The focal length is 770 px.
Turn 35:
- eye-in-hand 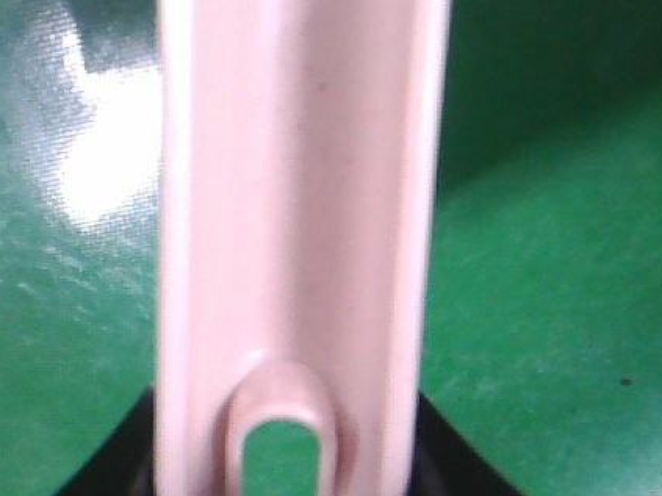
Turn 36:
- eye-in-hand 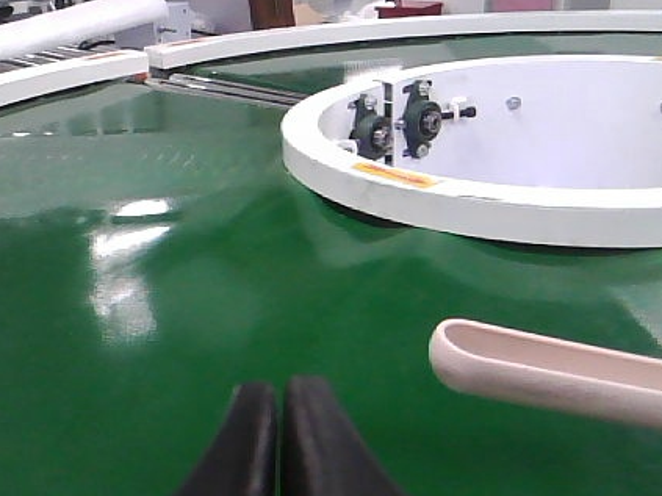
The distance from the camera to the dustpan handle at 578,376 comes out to 11.3 inches.
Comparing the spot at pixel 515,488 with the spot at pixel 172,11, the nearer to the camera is the spot at pixel 515,488.
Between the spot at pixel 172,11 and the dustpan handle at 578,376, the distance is 70.3 inches.
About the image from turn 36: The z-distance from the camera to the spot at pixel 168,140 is 36.6 inches.
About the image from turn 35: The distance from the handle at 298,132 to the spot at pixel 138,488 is 2.1 inches.
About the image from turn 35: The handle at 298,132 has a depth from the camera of 4.4 inches.
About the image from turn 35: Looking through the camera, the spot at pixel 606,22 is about 6.2 inches away.
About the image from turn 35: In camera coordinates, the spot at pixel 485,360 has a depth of 7.8 inches.
